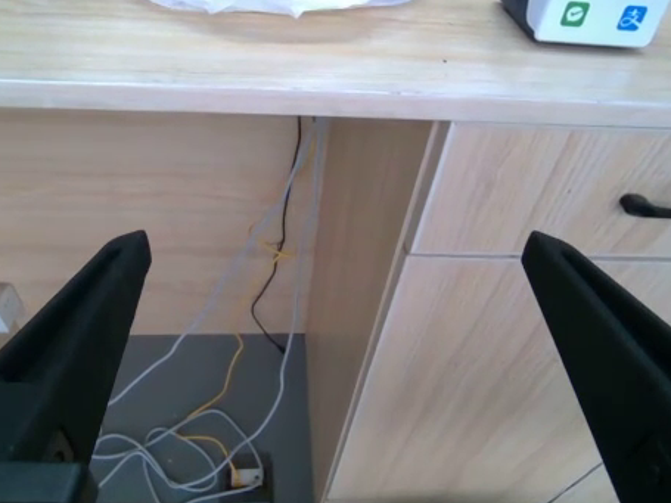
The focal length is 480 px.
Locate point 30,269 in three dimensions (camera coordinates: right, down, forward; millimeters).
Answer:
(-683, 39, 1019)

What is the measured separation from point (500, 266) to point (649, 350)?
37.4 centimetres

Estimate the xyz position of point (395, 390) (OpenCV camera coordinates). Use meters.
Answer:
(0.070, 0.167, 0.579)

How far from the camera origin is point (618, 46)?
1.295 feet

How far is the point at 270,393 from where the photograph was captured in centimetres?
113.8

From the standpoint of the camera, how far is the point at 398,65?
1.146 ft

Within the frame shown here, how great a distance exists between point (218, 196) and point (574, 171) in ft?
2.200

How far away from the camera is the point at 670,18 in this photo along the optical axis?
0.443m

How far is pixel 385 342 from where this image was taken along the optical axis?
514 mm

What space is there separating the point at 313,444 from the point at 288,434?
0.265ft

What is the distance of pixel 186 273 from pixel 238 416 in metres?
0.353

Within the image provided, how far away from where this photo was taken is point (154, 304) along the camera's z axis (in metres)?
1.136

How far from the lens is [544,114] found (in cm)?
35.6

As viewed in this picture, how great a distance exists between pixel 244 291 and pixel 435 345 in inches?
26.73

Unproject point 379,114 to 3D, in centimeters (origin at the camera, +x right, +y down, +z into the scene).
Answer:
(2.9, -9.5, 33.9)

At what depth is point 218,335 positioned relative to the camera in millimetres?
1209

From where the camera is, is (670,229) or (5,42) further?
(670,229)

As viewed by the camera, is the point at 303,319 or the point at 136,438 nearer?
the point at 136,438

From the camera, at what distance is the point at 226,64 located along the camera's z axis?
328mm

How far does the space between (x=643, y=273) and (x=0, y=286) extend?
119.3 centimetres

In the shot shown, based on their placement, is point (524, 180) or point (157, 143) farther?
point (157, 143)

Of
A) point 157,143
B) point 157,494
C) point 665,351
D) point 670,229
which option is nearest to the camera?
point 665,351

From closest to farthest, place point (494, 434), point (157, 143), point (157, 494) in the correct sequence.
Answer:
point (494, 434), point (157, 143), point (157, 494)
